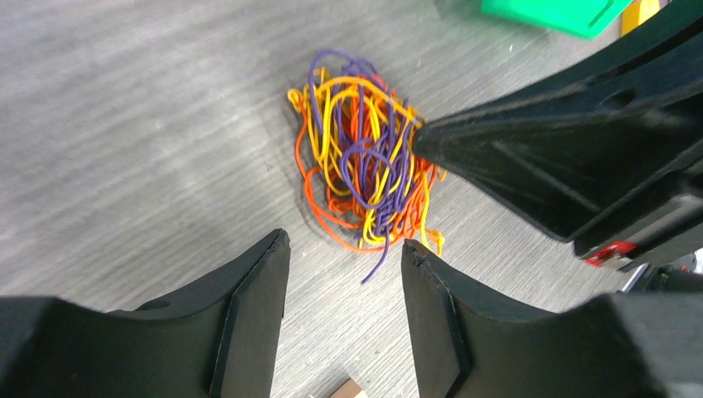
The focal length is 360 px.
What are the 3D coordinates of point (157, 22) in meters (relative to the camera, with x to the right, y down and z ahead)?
(-0.086, -0.078, 0.157)

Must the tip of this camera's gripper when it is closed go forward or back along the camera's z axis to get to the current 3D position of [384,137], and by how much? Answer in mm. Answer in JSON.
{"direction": "forward", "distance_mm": 21}

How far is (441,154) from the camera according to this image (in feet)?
0.535

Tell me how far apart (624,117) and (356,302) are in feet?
0.535

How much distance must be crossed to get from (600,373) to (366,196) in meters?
0.145

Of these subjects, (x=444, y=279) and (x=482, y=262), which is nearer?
(x=444, y=279)

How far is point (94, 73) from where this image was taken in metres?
0.147

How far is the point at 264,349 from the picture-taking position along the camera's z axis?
4.21 inches

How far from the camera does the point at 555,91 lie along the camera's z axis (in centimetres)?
13.3

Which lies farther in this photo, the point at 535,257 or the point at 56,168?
the point at 535,257

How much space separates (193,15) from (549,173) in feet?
0.562

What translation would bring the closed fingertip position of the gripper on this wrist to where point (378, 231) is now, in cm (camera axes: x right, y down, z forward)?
(1.8, -0.1, 4.7)

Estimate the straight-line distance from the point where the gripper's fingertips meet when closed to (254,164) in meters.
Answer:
0.068

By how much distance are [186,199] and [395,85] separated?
13.7 centimetres

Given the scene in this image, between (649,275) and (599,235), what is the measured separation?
372 millimetres

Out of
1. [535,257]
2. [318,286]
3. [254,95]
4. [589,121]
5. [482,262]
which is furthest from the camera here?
[535,257]

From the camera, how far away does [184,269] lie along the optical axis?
170 mm

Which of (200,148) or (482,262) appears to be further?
(482,262)

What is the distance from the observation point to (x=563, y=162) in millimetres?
142

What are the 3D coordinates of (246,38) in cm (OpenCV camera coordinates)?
(-5.2, -8.0, 17.6)

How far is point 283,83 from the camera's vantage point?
18.7cm

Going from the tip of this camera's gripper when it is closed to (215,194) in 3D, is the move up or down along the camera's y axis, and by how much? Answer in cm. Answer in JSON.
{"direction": "up", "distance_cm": 2.1}

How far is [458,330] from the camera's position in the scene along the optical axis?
0.071 metres

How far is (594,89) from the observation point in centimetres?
12.3

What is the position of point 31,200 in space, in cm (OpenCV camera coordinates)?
(-12.6, 0.0, 14.0)

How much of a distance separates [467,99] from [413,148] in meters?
0.111

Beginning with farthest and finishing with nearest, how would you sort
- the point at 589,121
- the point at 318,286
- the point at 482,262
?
the point at 482,262 > the point at 318,286 > the point at 589,121
